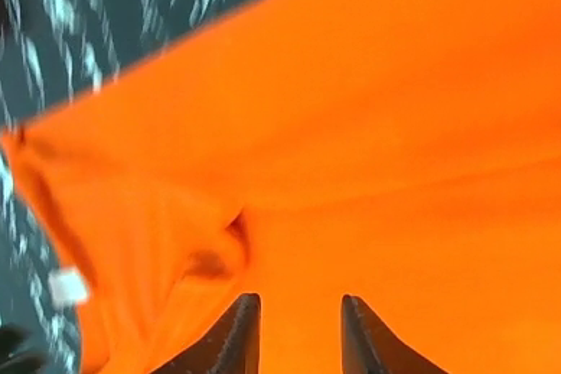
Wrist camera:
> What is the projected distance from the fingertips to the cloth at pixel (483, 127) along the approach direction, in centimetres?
8.5 centimetres
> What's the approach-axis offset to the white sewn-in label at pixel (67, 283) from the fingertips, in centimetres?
17.5 centimetres
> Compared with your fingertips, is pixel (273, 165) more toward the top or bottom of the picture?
top
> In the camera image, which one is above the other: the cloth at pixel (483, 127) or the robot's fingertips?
the cloth at pixel (483, 127)
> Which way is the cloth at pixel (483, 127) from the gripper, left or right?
right
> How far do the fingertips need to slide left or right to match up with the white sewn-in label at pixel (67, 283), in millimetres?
185 millimetres left
